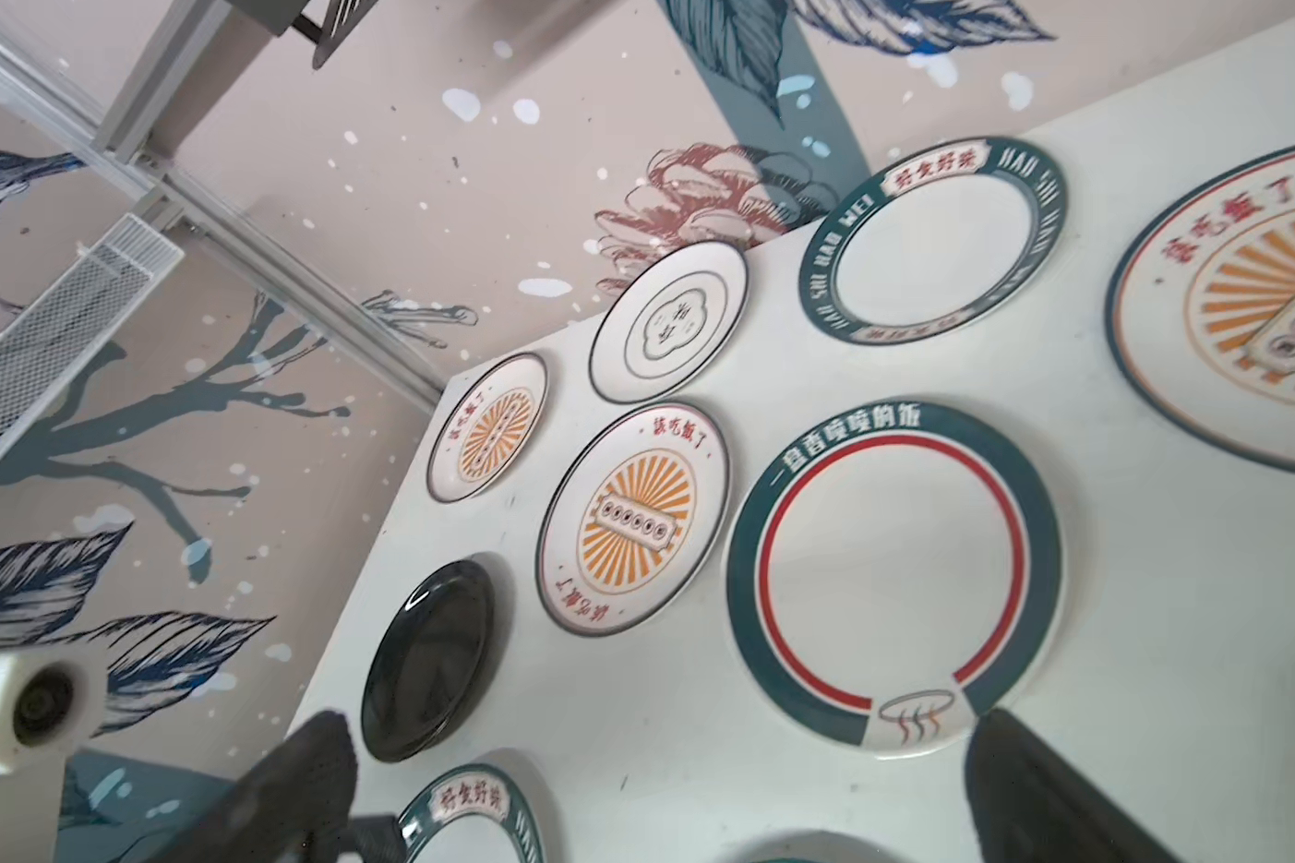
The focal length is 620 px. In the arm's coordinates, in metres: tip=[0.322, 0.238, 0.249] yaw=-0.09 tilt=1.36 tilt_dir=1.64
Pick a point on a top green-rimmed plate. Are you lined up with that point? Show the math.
Top green-rimmed plate: pixel (938, 237)
Spot straight below the gripper: below the image
Error right in the image ≈ 0.088 m
Error up in the image ≈ 0.357 m
Image right, in the arm's axes = (cos(yaw), sin(yaw)) = (cos(-0.09), sin(-0.09)) = (0.996, -0.090)
Image up, in the arm's axes = (-sin(yaw), cos(yaw)) = (0.090, 0.996)
Move = error right * image right + error up * image up = 0.088 * (0.996, -0.090) + 0.357 * (0.090, 0.996) = (0.120, 0.348) m
New position = tip + move = (0.322, 0.238) + (0.120, 0.348) = (0.442, 0.586) m
Distance to move = sqrt(0.120^2 + 0.348^2) = 0.368 m
Lined up (within 0.02 m)? 0.368 >= 0.02, so no
